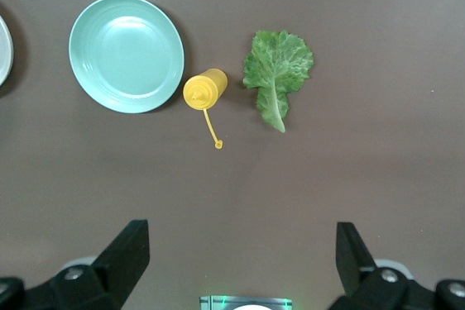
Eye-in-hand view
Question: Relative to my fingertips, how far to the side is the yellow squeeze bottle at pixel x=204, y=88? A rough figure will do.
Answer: Left: 7 centimeters.

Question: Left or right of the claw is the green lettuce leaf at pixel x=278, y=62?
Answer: Right.

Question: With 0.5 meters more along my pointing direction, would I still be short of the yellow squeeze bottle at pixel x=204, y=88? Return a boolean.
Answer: False

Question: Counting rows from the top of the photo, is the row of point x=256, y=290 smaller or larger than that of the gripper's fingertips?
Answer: Larger.

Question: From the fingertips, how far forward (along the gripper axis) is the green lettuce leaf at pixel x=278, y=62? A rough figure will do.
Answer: 40 centimeters.

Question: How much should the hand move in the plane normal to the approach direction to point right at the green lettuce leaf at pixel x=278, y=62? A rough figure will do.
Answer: Right: 3 centimeters / up: 10 centimeters.

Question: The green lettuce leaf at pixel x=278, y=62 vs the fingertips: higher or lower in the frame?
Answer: Higher.

